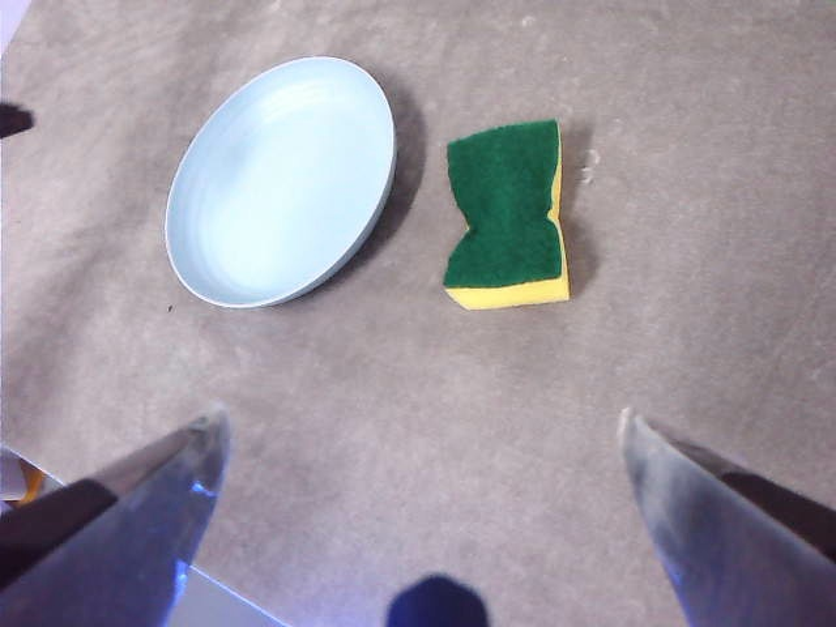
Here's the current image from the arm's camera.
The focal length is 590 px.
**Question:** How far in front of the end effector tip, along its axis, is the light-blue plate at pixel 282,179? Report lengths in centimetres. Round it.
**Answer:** That'd be 34 cm.

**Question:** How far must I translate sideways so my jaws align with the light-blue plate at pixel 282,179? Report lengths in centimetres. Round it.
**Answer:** Close to 11 cm to the left.

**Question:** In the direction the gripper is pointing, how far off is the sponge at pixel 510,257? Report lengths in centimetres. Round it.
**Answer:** I'd say 18 cm.

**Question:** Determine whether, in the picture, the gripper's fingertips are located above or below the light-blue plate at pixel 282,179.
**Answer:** The gripper's fingertips appear below the light-blue plate at pixel 282,179 in the picture.

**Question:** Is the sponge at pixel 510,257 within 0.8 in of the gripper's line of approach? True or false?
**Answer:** false

